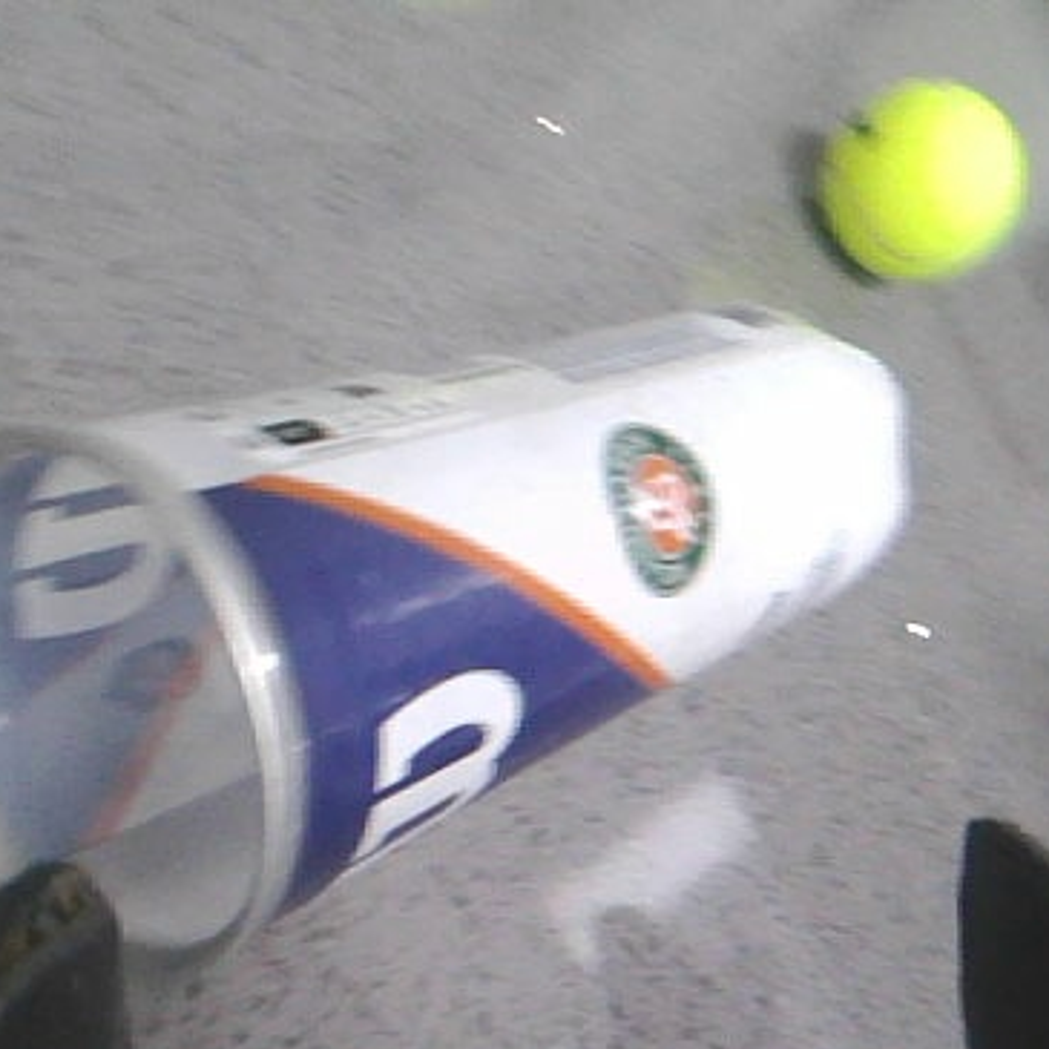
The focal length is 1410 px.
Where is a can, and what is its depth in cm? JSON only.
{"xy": [323, 625], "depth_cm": 17.3}
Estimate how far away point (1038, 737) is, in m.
0.464
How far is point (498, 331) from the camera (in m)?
0.350
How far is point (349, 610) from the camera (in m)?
0.177
